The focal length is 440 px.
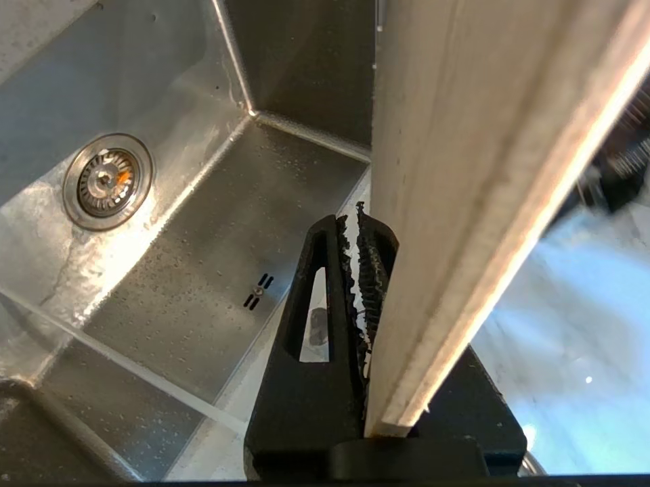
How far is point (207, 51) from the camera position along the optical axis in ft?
1.708

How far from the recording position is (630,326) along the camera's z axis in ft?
1.914

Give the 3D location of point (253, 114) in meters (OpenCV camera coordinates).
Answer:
(-0.107, -0.191, 0.643)

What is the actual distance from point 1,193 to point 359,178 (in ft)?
1.346

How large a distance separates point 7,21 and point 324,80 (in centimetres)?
42.6

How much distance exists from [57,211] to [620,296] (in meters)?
0.710

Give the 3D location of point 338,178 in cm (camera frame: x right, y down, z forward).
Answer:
(1.8, -9.1, 60.6)

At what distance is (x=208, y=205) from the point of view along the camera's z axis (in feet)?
1.926

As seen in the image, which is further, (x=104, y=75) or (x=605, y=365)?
(x=605, y=365)

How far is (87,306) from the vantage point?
1.696ft

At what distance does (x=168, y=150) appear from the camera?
53.8 cm

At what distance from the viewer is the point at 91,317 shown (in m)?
0.524

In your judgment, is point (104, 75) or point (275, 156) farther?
point (275, 156)

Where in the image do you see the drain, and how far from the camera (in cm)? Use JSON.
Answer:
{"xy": [107, 178], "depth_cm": 47.6}

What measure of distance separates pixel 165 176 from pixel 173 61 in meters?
0.140

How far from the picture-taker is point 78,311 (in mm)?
508

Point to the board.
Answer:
(488, 170)

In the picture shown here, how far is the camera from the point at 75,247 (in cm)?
47.3
